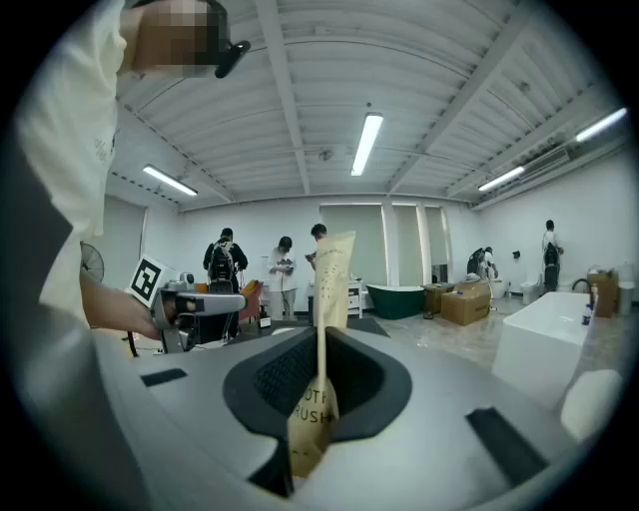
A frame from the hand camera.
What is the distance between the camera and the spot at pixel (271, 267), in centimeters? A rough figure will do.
about 207 cm
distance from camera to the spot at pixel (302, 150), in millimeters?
about 1904 mm
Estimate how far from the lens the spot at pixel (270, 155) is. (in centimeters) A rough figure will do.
about 221 cm
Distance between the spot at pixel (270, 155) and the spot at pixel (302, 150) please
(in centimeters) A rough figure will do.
about 68 cm
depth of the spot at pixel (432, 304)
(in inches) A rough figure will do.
about 99 in
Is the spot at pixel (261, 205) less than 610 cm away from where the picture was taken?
yes
